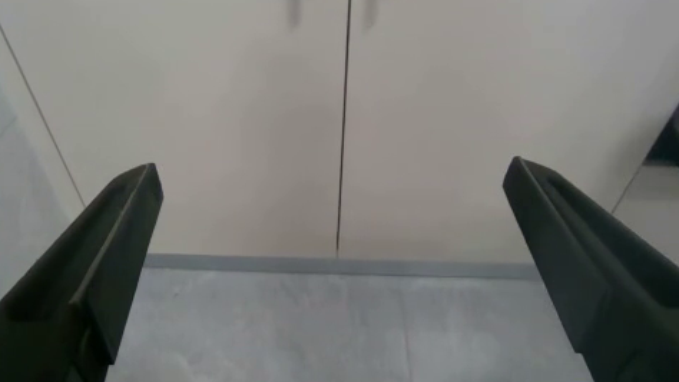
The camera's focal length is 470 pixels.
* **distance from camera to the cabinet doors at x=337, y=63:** 54.0 cm
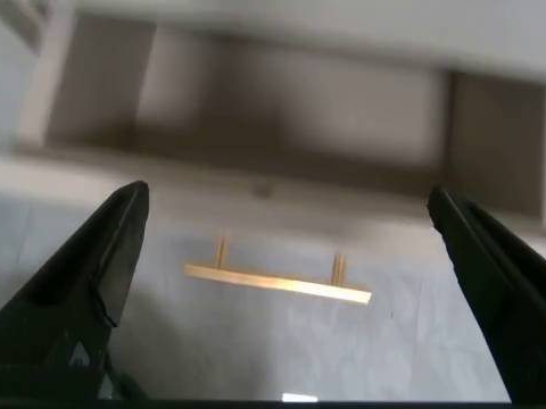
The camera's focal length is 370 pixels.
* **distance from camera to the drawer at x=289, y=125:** 38.4 cm
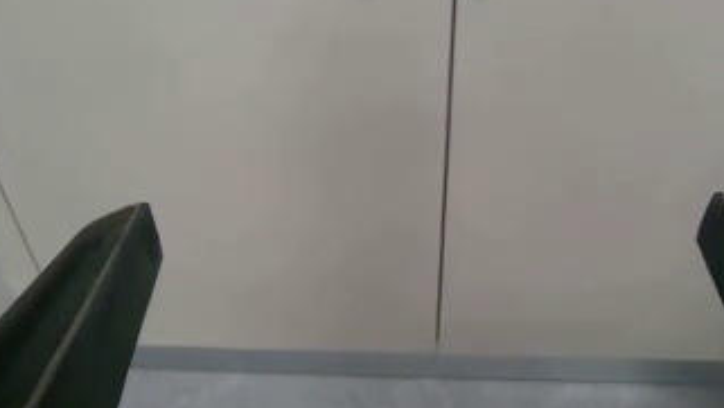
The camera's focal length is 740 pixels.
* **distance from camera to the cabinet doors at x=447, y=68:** 55.6 cm
